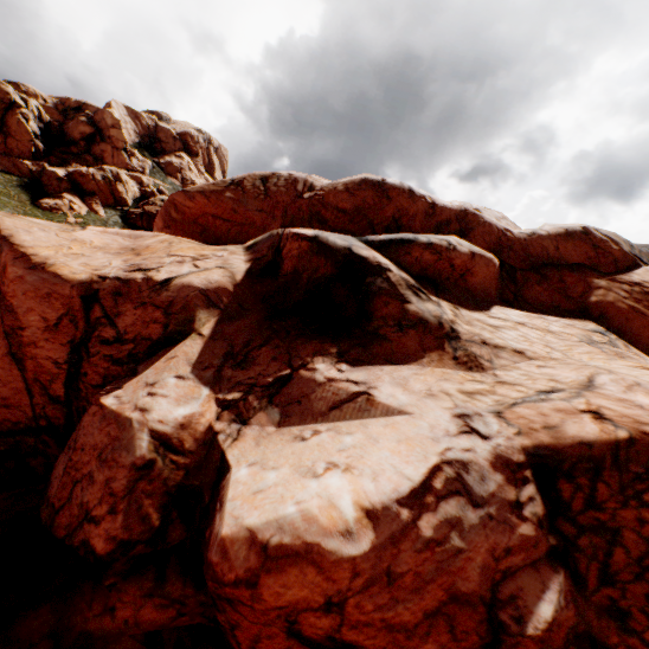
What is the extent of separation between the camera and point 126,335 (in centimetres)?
1404

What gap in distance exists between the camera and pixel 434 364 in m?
13.0

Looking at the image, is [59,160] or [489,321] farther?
[59,160]

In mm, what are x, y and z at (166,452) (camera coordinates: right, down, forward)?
(-4180, 3406, 10068)

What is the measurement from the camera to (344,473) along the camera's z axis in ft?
27.0

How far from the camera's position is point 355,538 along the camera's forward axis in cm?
677

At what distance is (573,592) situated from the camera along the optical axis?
7.16 m

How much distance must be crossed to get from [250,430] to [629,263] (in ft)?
76.2

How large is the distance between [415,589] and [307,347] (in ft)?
26.7

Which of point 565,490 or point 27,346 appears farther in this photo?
point 27,346

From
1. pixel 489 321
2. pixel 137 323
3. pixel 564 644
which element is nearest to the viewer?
pixel 564 644

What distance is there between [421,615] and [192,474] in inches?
252

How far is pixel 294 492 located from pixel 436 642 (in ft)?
11.9

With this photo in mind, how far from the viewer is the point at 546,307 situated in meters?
19.2

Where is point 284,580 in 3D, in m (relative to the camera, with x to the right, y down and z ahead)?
(-0.69, 4.49, 6.63)

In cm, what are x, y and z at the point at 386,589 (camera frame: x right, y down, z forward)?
(112, 473, 676)

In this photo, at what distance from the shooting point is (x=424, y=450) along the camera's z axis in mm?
8850

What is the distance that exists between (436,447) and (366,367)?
4.25 m

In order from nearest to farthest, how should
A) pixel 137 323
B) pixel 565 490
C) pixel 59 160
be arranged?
1. pixel 565 490
2. pixel 137 323
3. pixel 59 160

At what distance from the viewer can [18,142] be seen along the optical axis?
53.5 meters

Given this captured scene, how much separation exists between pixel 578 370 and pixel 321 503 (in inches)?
370

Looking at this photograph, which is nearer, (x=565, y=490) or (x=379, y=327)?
(x=565, y=490)

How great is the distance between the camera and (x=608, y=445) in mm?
8454
